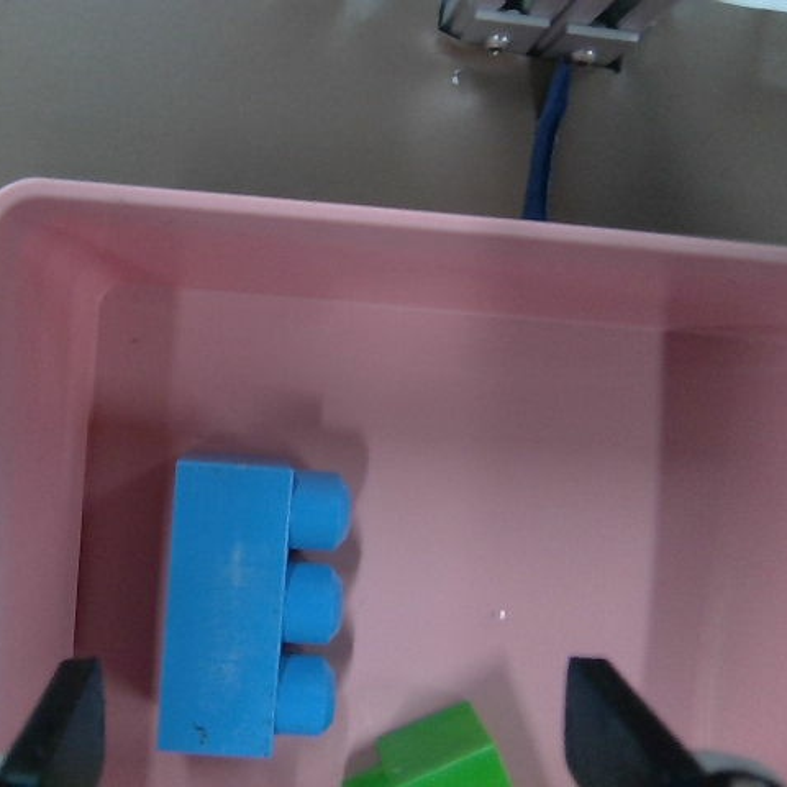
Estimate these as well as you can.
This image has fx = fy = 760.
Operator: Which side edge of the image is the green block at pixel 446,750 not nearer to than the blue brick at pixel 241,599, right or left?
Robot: left
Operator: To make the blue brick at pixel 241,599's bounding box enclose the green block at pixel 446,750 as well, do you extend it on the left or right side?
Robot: right
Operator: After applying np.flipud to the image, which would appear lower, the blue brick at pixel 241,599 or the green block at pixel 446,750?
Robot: the blue brick
